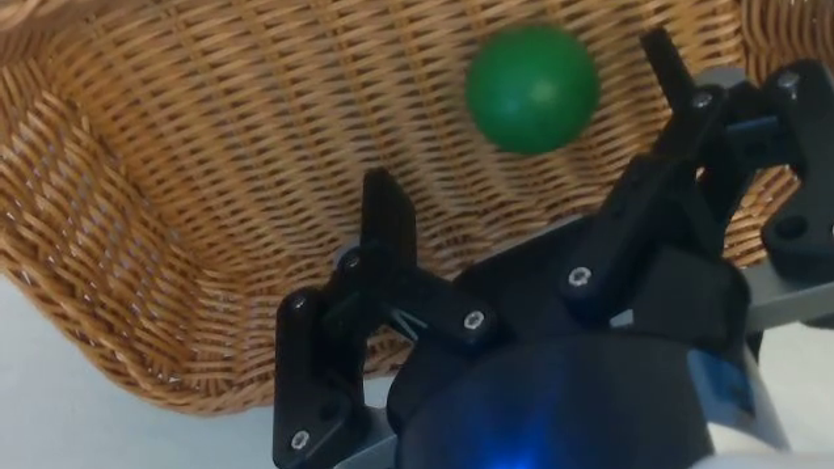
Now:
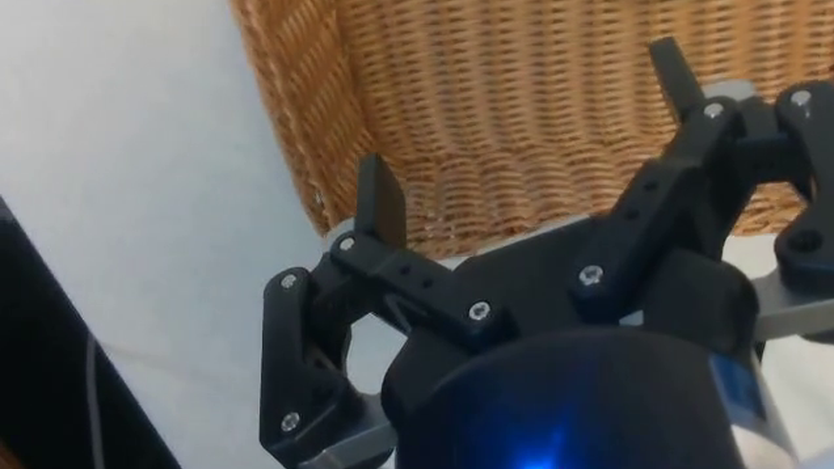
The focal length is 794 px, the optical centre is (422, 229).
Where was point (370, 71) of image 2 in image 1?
[156, 179]
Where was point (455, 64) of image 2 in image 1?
[259, 155]
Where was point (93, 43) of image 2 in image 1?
out of view
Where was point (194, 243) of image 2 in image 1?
[37, 392]
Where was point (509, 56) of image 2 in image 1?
[322, 135]
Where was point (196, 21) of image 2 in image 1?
out of view
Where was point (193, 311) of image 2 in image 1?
[67, 461]
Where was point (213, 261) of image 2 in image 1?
[66, 408]
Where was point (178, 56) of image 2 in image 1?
out of view
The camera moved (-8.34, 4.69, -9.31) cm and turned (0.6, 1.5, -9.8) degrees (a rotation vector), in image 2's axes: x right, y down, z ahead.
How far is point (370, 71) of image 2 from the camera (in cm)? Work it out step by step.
In image 1: (156, 179)
Lens distortion: small
With the camera's turn undone = (156, 179) rotated by (-0.6, -1.5, 9.8) degrees = (145, 140)
Disparity in x = 145 - 370 = -225 px
Pixels from centre = 145 - 422 = -277 px
Depth = (focal length × move right - pixels from centre × move ahead) / disparity = (794 × (-8.34) - (-277) × (-9.31)) / (-225) = (-6621.96 - 2578.87) / (-225) = -9200.83 / (-225) = 40.9 cm
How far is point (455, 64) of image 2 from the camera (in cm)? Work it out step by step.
In image 1: (259, 155)
Lens distortion: small
With the camera's turn undone = (259, 155) rotated by (-0.6, -1.5, 9.8) degrees = (252, 134)
Disparity in x = 252 - 455 = -203 px
Pixels from centre = 252 - 422 = -170 px
Depth = (focal length × move right - pixels from centre × move ahead) / disparity = (794 × (-8.34) - (-170) × (-9.31)) / (-203) = (-6621.96 - 1582.7) / (-203) = -8204.66 / (-203) = 40.4 cm
